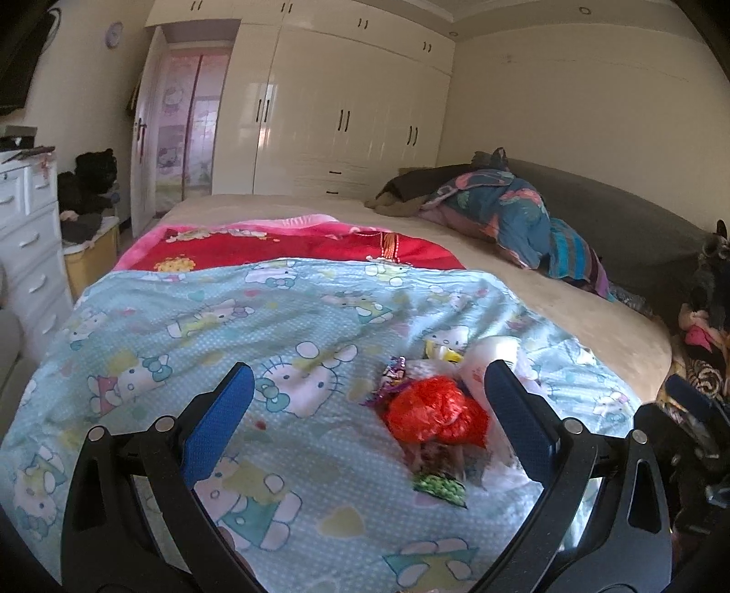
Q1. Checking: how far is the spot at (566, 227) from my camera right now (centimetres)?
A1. 113.6 cm, roughly.

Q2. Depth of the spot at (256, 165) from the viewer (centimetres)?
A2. Roughly 229.9 cm.

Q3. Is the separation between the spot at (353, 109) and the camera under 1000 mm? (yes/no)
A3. no

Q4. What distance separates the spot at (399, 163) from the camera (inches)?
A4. Depth: 112.4 in.

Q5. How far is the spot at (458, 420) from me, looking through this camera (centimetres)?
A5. Around 23.4 cm.

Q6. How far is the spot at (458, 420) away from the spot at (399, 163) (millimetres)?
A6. They're about 3044 mm apart.

